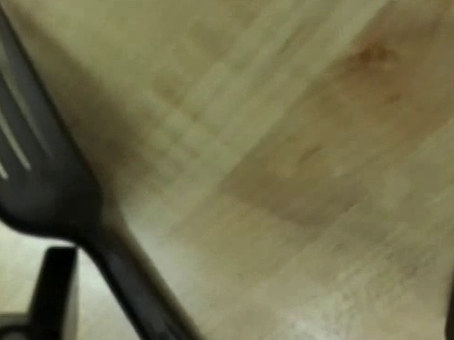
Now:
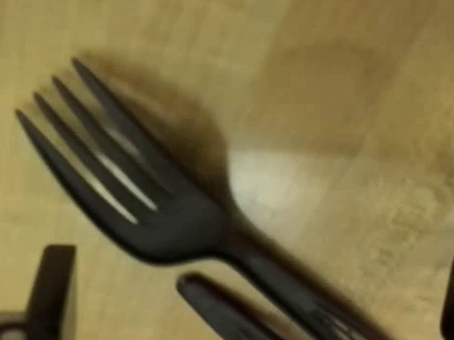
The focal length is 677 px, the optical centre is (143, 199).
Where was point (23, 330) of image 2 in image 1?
on the gripper
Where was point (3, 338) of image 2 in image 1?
on the gripper
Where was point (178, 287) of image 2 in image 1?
out of view
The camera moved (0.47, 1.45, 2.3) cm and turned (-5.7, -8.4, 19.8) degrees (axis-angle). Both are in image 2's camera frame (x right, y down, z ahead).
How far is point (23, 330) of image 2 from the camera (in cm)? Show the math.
Same point in image 1: it moves with the camera, so can't triangulate
Estimated depth ≈ 11.5 cm
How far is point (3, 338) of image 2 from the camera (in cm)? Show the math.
Same point in image 1: it moves with the camera, so can't triangulate
Estimated depth ≈ 11.2 cm
